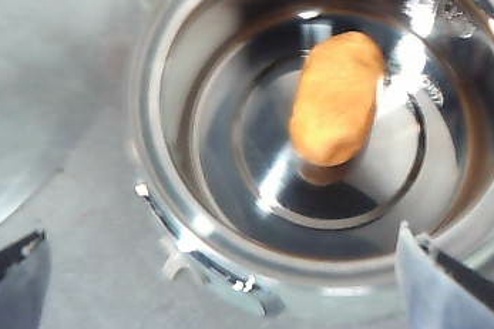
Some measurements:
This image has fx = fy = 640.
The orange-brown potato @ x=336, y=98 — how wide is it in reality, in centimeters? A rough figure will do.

5 centimeters

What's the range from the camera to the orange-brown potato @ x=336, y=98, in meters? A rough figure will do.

0.39 meters

